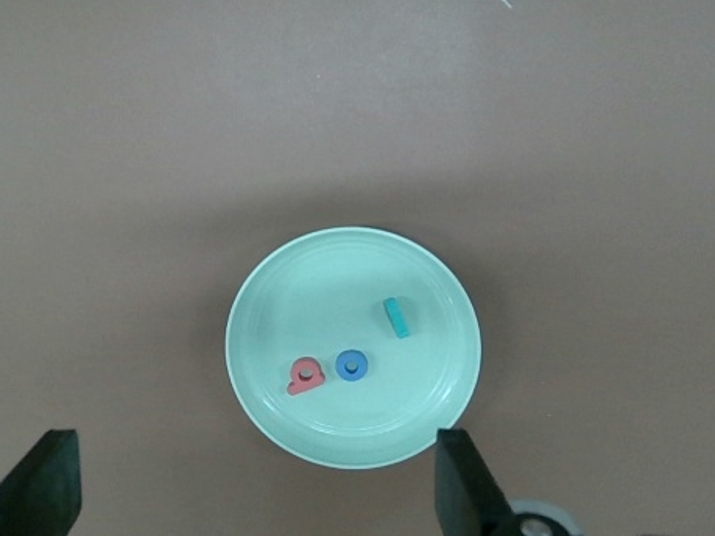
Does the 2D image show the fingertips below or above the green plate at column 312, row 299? Below.
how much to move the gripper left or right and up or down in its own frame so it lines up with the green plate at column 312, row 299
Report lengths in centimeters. 2.1 centimeters right / 3.5 centimeters down.
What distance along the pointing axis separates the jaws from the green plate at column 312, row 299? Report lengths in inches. 12.6 inches.
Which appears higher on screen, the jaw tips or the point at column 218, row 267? The point at column 218, row 267.
